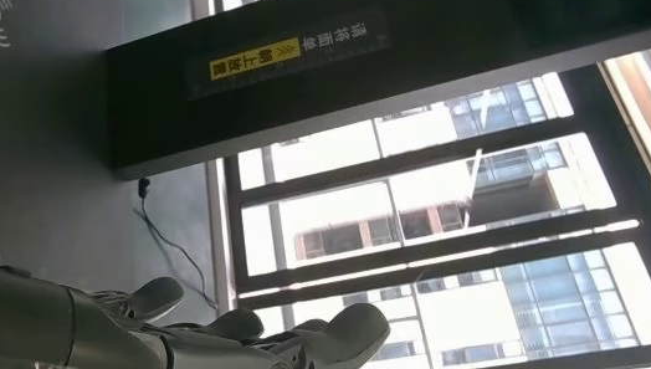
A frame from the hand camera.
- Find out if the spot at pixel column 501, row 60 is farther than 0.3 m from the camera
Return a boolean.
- true
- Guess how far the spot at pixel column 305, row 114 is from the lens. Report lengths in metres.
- 0.53 m
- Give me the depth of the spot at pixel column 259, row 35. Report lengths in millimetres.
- 570 mm
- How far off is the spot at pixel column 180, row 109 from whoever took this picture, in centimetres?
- 56 cm
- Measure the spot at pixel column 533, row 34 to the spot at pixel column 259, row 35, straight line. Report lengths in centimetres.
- 27 cm
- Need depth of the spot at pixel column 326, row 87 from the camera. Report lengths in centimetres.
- 53 cm
